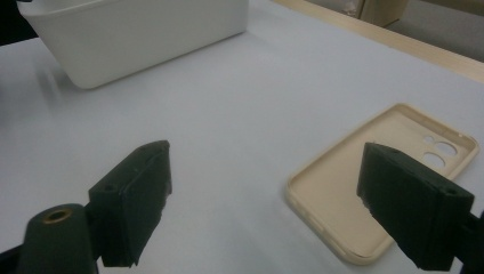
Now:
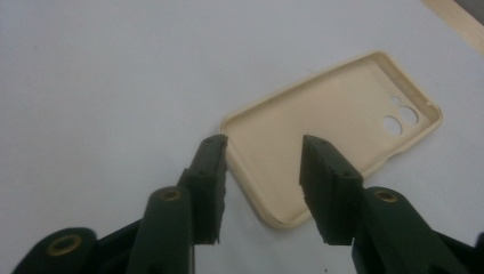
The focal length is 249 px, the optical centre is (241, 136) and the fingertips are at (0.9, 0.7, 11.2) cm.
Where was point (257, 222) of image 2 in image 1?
[339, 261]
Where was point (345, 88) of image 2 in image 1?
[380, 137]
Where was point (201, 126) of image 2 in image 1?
[266, 193]
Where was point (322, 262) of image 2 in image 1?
out of view
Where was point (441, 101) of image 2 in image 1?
[471, 131]
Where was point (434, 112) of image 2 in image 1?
[468, 142]
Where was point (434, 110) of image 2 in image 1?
[467, 140]
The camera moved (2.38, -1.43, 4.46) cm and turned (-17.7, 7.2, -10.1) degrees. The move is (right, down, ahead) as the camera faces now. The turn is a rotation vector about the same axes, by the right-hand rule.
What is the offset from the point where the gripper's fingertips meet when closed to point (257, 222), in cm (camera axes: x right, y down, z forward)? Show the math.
Same point in image 1: (339, 261)
Lens distortion: small
Without the rotation = (339, 261) rotated by (17.7, -7.2, 10.1) degrees = (283, 183)
Parallax in y = 183 − 222 = -39 px
Pixels from centre = 183 − 136 = 47 px
Depth = (focal length × move down − pixels from centre × move ahead) / parallax = (249 × (-1.43) − 47 × 4.46) / (-39) = (-356.07 − 209.62) / (-39) = -565.69 / (-39) = 14.5 cm
Right of the camera = (x − centre x) × depth / focal length = (257 − 241) × 14.5 / 249 = 0.9 cm
Down from the camera = (y − centre y) × depth / focal length = (222 − 136) × 14.5 / 249 = 5.0 cm
From the fingertips = (right, down, depth) − fingertips = (0.9, 5.0, 14.5) − (0.9, 0.7, 11.2) = (0.0, 4.3, 3.3) cm
Between the fingers? no
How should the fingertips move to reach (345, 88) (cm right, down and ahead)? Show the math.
Same point in image 1: (380, 137)
Lens distortion: small
Without the rotation = (380, 137) rotated by (17.7, -7.2, 10.1) degrees = (350, 82)
Parallax in y = 82 − 88 = -6 px, too small to triangulate
Depth by eye ≈ 20.3 cm
Right of the camera = (x − centre x) × depth / focal length = (345 − 241) × 20.3 / 249 = 8.5 cm
Down from the camera = (y − centre y) × depth / focal length = (88 − 136) × 20.3 / 249 = -3.9 cm
From the fingertips = (right, down, depth) − fingertips = (8.5, -3.9, 20.3) − (0.9, 0.7, 11.2) = (7.6, -4.6, 9.1) cm
Between the fingers? no
